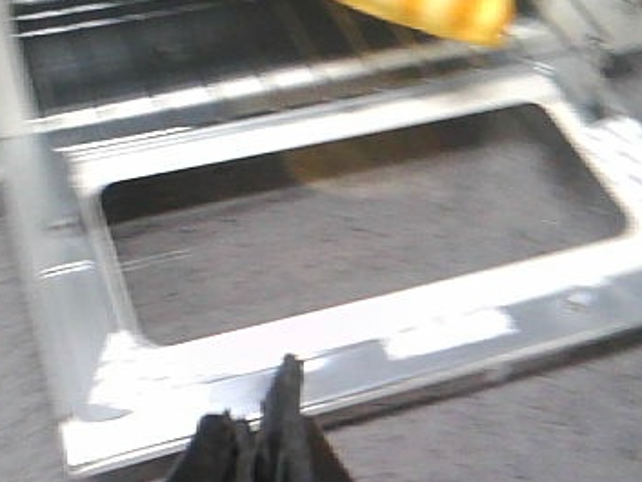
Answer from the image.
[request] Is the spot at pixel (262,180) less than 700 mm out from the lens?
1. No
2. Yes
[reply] 2
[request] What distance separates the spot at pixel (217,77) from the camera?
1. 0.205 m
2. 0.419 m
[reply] 2
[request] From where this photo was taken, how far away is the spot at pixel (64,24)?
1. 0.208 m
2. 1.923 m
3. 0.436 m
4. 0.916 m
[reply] 3
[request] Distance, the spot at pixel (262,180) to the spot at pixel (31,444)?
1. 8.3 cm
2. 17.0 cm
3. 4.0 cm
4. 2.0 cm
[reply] 2
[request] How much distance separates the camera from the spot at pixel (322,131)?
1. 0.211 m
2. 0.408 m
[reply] 2
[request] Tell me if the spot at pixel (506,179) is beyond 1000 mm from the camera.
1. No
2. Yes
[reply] 1
